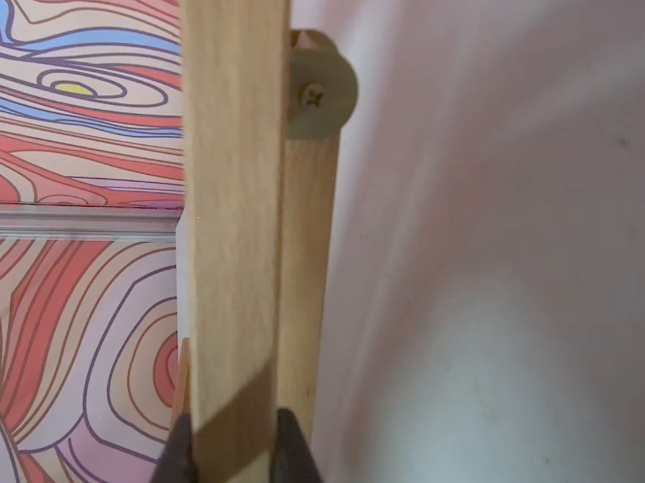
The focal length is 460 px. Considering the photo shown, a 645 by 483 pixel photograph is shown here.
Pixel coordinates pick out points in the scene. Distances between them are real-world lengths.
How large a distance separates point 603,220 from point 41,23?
36.3cm

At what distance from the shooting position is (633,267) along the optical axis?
10.1 centimetres

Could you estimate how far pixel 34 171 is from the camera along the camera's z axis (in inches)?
19.24

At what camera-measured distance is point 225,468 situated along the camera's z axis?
0.067 meters

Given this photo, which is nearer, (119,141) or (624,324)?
(624,324)

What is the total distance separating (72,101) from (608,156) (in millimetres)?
421

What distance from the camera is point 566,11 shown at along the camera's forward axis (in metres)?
0.108

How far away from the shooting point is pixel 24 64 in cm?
33.1

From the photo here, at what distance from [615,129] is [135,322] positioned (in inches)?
24.43

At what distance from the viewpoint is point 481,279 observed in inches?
5.31

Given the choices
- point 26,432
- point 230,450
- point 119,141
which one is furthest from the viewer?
point 26,432

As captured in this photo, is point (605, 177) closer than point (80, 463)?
Yes

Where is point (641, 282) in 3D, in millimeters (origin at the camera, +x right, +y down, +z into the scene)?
(58, 6, 100)

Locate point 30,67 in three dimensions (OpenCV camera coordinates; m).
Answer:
(-0.249, -0.137, 0.337)

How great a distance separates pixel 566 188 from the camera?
11.2 centimetres

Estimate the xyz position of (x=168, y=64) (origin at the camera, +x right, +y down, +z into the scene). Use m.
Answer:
(-0.133, -0.142, 0.361)

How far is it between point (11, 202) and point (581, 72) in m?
0.645

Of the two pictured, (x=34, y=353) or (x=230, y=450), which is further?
(x=34, y=353)

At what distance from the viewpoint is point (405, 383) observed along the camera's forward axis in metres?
0.165

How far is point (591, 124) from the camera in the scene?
106mm

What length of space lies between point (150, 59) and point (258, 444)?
360 mm

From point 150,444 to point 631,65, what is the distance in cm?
63.0

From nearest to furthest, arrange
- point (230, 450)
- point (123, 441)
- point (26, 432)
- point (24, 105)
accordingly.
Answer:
1. point (230, 450)
2. point (24, 105)
3. point (26, 432)
4. point (123, 441)
